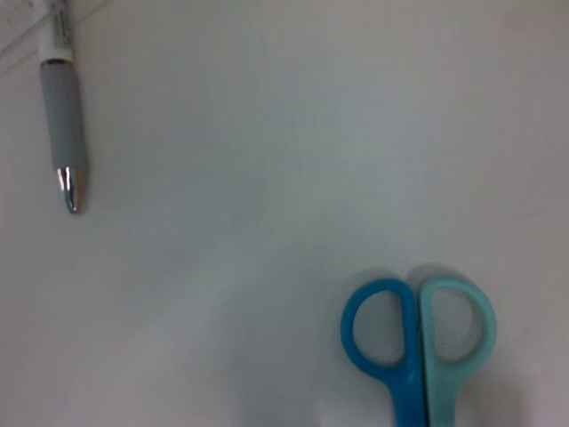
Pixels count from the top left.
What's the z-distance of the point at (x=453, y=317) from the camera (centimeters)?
19.3 cm, roughly.

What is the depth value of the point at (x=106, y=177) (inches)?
Its depth is about 8.0 in.

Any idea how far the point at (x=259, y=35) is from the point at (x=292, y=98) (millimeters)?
Around 27 mm, point to point.

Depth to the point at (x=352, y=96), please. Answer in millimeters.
About 202 mm.

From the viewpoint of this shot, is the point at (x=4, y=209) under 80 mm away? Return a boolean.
False

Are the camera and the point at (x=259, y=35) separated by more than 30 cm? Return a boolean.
False

